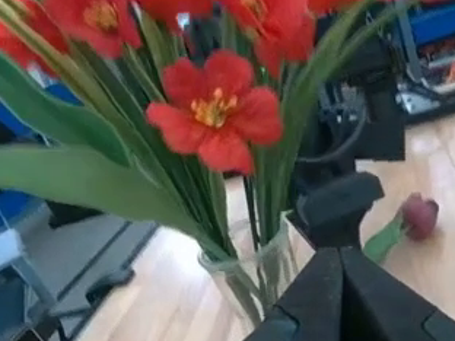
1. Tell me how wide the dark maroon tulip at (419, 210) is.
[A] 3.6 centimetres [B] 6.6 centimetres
[A] 3.6 centimetres
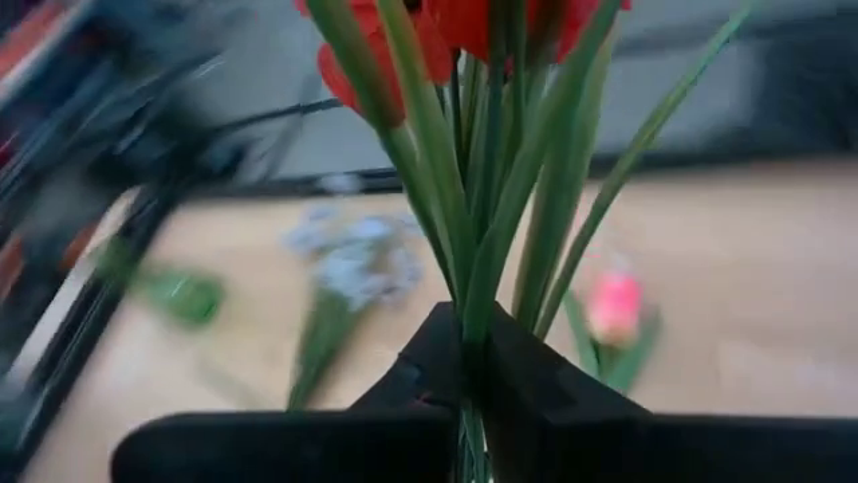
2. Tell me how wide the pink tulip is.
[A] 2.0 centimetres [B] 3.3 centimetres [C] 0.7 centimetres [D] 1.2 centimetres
[B] 3.3 centimetres
